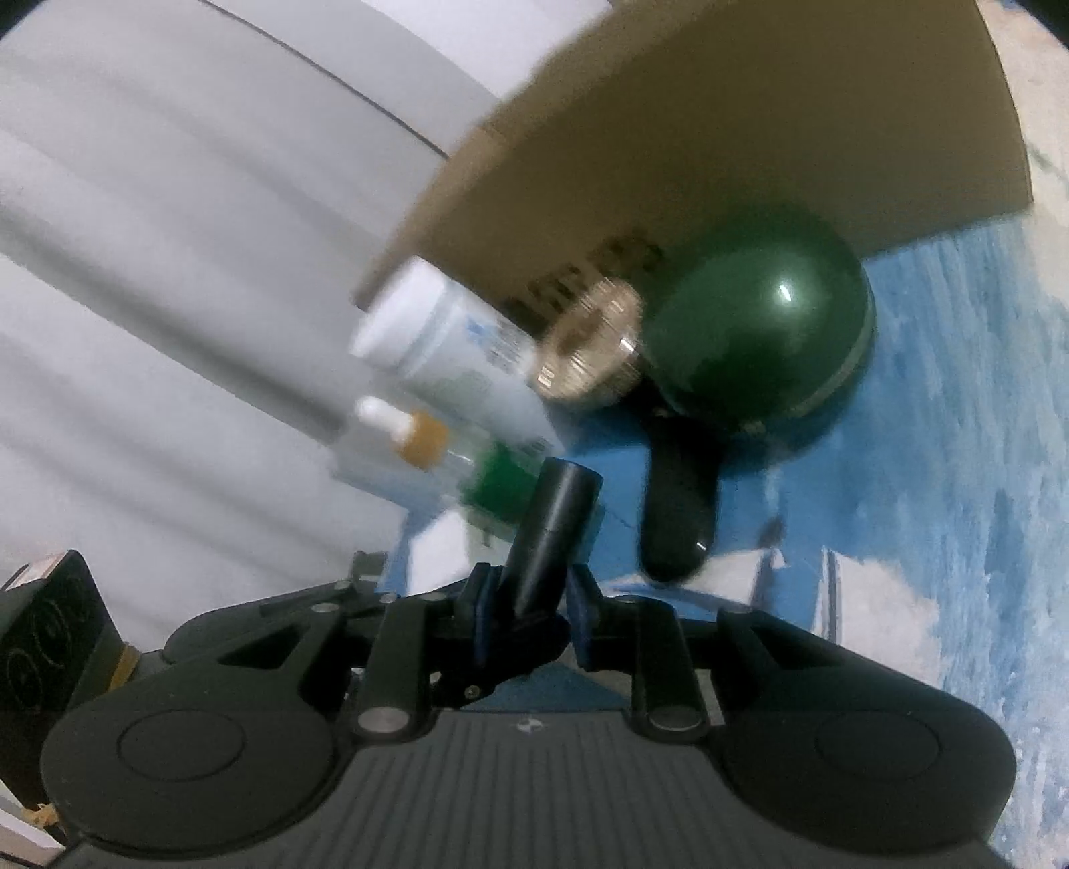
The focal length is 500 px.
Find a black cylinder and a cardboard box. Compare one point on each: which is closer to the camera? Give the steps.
Black cylinder: pixel (562, 505), depth ≈ 13.8 cm
Cardboard box: pixel (870, 113), depth ≈ 9.9 cm
Comparison: 9.9 < 13.8
Closer: cardboard box
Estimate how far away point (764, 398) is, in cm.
13.6
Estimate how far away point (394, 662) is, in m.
0.070
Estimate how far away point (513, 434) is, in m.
0.213
